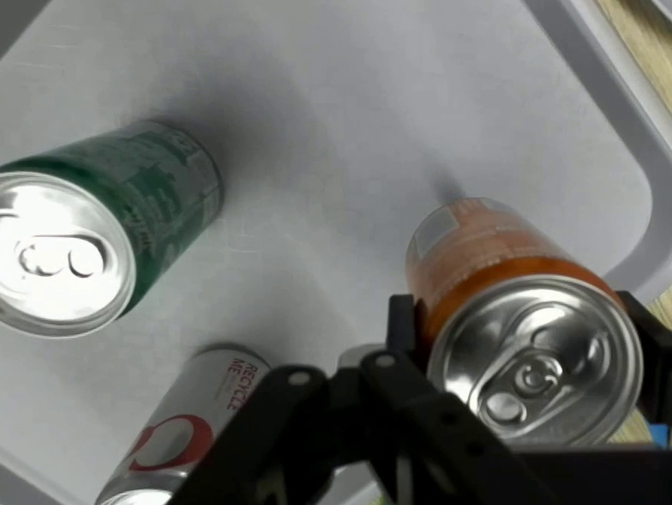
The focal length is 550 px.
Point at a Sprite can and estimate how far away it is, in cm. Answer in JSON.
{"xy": [171, 188], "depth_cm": 20.1}
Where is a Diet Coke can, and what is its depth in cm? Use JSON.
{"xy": [187, 437], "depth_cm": 22.5}
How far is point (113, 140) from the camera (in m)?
0.20
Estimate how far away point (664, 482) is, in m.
0.09
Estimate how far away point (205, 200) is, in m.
0.23
